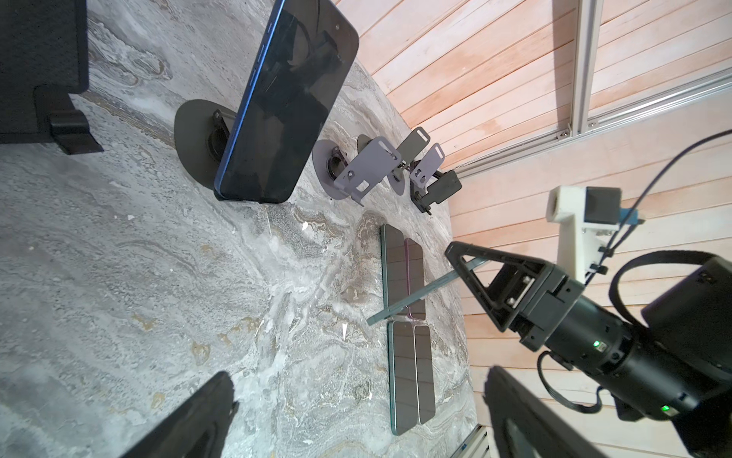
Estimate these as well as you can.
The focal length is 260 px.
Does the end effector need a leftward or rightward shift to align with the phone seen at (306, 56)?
Easy: left.
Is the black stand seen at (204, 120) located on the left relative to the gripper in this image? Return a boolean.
True
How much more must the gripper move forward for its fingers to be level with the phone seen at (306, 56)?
Estimated 14.1 centimeters.
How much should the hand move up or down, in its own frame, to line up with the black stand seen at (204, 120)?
Go 7.0 centimeters up.
